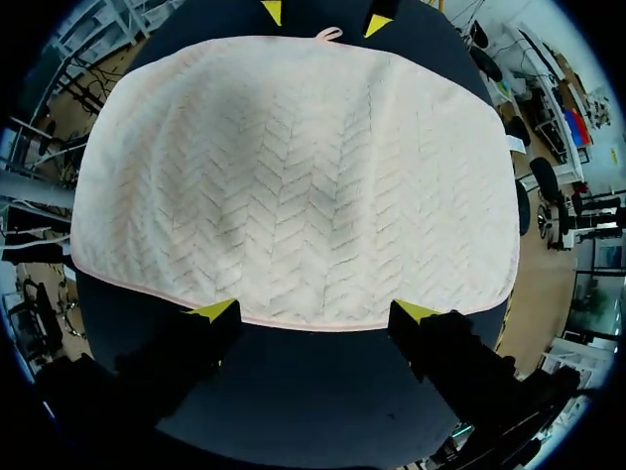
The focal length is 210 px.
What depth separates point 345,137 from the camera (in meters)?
0.193

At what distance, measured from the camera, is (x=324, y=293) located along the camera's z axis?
18.2 centimetres

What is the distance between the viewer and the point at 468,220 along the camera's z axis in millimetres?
201

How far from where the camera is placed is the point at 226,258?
0.590ft

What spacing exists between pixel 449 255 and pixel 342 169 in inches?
5.93

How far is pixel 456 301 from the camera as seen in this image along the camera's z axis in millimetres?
196

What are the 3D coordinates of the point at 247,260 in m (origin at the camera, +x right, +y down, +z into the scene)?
(-0.059, 0.023, 0.181)

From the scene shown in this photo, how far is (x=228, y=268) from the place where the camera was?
0.588ft

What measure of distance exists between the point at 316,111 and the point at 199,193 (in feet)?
0.483

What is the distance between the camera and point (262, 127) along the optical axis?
0.190 m

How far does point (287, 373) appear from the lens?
0.591ft

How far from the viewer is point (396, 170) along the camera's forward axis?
0.642 ft

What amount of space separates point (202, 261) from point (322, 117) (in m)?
0.188

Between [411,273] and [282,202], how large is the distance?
14.3 centimetres

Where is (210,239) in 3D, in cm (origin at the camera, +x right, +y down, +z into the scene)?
(-9.6, 0.4, 18.0)

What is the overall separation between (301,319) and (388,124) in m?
0.221

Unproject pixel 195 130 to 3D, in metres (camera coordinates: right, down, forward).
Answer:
(-0.131, -0.115, 0.184)

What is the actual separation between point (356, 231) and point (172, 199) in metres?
0.188
